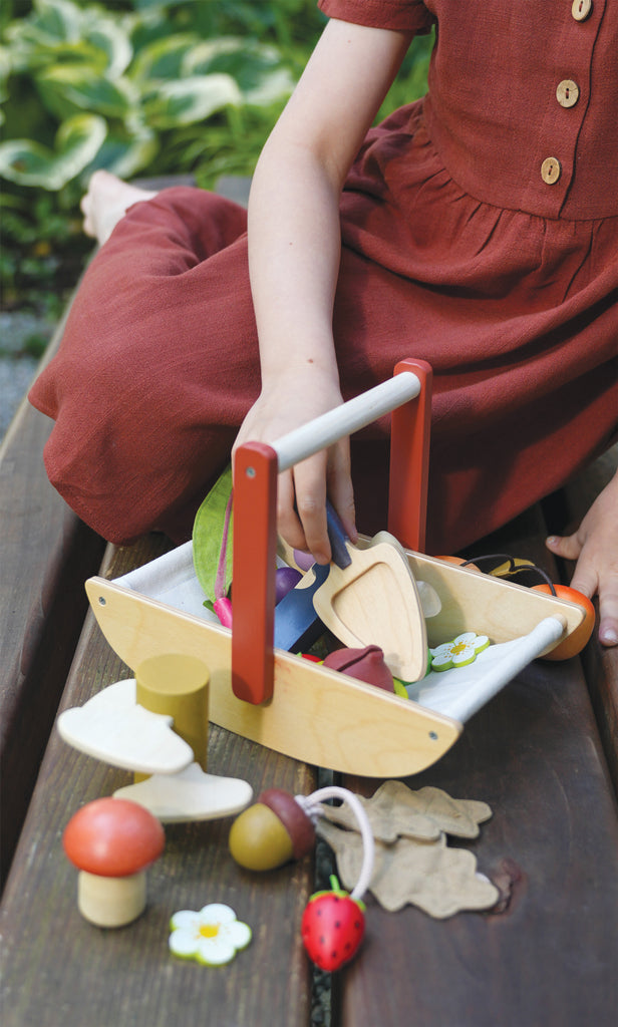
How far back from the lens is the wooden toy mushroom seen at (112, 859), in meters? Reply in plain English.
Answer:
The wooden toy mushroom seen at (112, 859) appears at a camera distance of 0.713 m.
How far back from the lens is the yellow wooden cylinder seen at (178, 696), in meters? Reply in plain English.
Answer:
The yellow wooden cylinder seen at (178, 696) appears at a camera distance of 0.771 m.
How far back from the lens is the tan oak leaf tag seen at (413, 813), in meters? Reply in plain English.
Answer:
The tan oak leaf tag seen at (413, 813) appears at a camera distance of 0.811 m.
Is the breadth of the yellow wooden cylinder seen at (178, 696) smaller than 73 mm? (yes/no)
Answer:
yes
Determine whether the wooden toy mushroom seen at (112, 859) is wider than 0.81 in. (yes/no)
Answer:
yes
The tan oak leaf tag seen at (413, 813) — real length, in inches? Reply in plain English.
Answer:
The actual length of the tan oak leaf tag seen at (413, 813) is close to 3.6 in.
